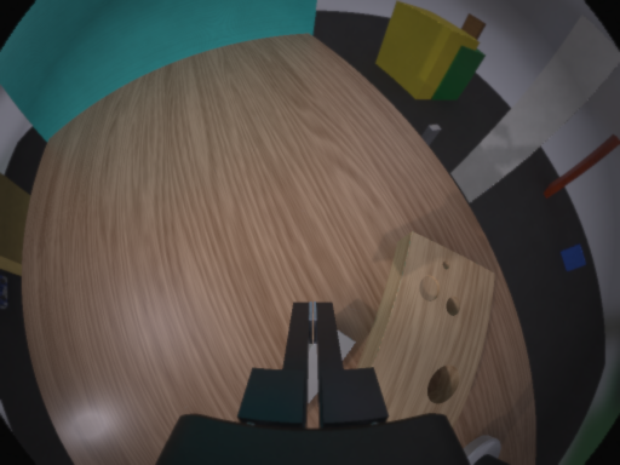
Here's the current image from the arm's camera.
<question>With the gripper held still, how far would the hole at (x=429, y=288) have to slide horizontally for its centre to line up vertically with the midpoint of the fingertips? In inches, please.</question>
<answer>4.3</answer>
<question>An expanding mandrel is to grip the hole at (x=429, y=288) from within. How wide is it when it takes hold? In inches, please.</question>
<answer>0.9</answer>
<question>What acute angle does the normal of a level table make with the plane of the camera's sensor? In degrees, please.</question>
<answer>69</answer>
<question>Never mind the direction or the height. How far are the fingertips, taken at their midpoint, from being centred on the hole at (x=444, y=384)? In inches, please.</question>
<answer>5.7</answer>
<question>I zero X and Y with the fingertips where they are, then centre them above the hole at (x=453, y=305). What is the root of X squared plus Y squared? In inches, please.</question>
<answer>5.3</answer>
